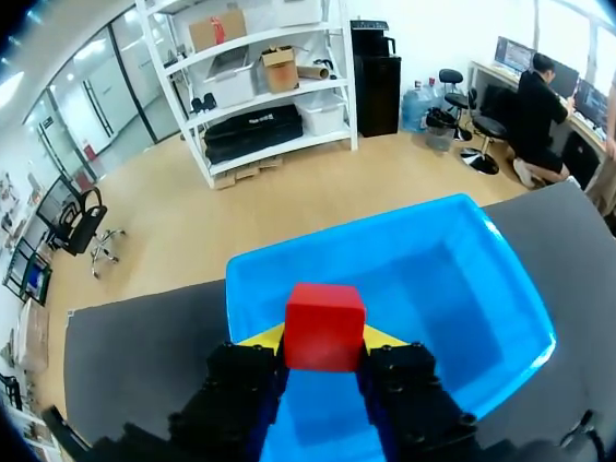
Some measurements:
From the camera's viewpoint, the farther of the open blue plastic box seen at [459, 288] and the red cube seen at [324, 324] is the open blue plastic box.
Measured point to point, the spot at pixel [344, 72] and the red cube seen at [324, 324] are 1.6 m apart.
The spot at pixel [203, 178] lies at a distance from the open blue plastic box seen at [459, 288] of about 1.9 m.
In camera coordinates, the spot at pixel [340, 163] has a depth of 1.5 m.
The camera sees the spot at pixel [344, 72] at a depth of 1.2 m.
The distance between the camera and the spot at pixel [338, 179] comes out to 1.4 m.
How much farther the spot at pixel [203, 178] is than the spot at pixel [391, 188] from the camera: 0.4 m.
